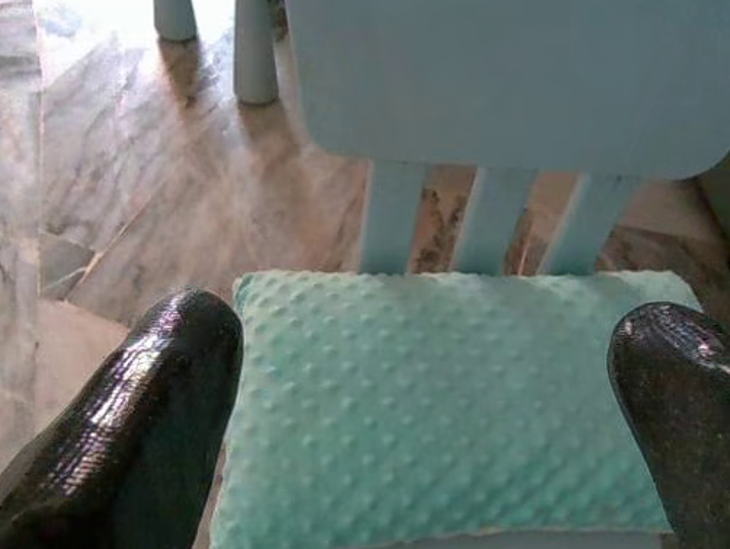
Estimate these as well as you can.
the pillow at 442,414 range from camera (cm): 43.2
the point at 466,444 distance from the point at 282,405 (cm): 13.6
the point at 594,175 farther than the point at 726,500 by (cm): 41.2
